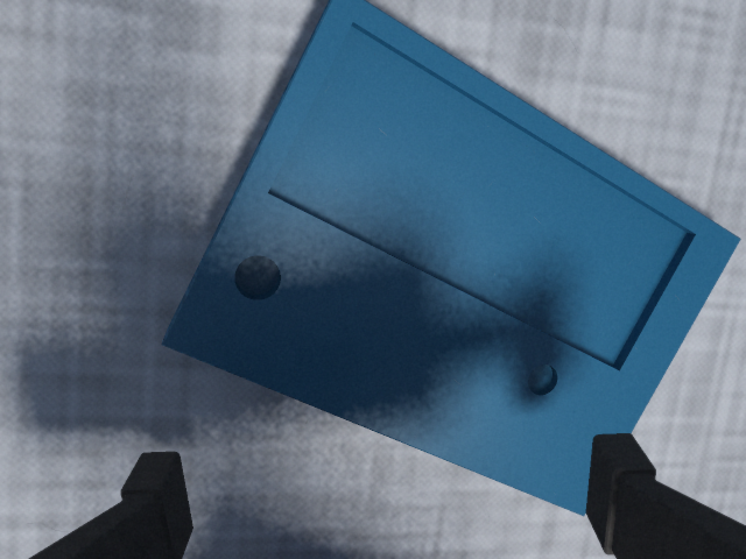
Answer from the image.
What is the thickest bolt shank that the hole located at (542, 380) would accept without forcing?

1 cm

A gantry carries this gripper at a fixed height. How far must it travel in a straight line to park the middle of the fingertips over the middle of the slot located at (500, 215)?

8 cm

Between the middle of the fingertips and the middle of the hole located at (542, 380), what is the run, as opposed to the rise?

6 cm

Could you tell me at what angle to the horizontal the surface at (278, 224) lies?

0°

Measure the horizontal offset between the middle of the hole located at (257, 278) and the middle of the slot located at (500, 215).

8 cm

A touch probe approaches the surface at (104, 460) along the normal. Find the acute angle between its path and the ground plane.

90°

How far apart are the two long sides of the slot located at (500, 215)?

5 cm

